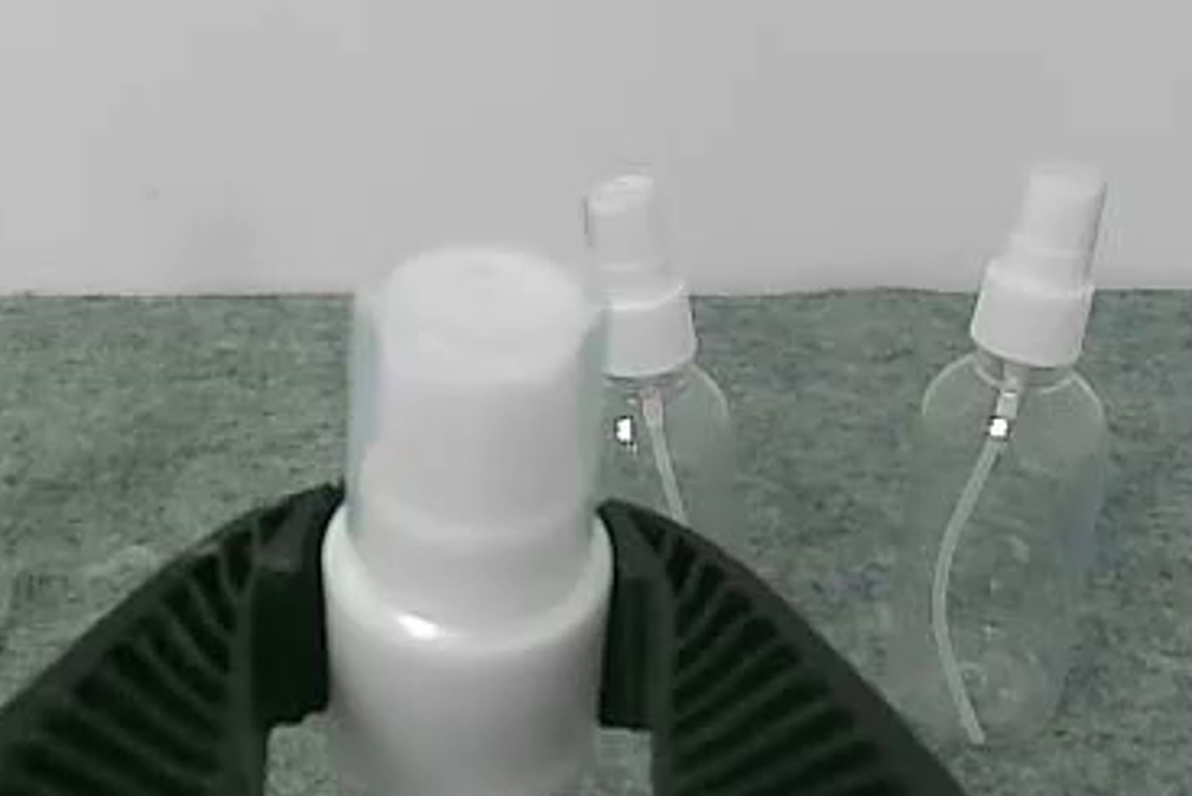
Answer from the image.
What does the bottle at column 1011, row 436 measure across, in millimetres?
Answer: My estimate is 36 mm.
